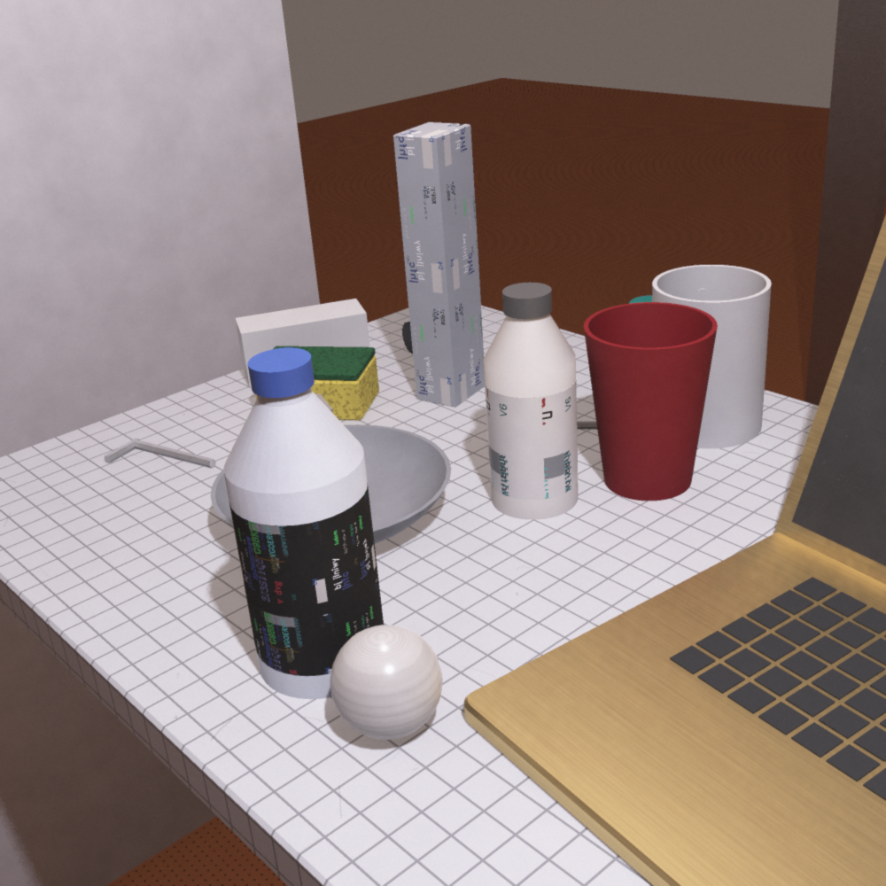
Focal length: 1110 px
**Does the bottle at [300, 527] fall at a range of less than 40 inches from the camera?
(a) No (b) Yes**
b

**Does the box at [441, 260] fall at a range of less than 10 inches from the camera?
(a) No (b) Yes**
a

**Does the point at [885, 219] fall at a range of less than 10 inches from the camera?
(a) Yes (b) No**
b

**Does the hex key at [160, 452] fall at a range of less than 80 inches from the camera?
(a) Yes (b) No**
a

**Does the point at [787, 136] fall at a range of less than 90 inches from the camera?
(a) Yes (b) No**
b

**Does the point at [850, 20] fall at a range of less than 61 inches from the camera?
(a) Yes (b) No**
b

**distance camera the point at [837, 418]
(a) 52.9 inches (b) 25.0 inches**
b

